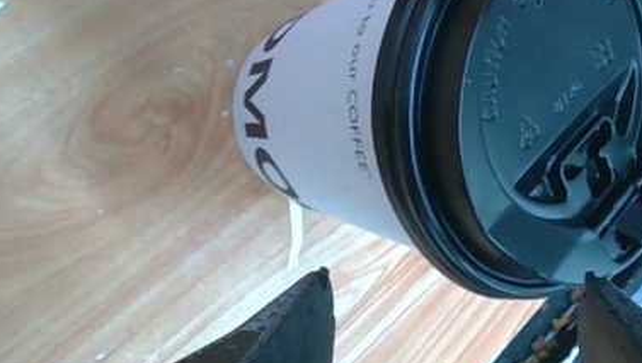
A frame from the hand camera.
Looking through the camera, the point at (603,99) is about 16 cm away.
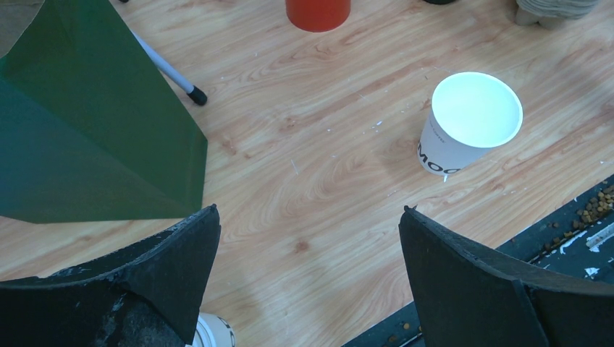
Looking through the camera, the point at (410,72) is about 46 cm away.
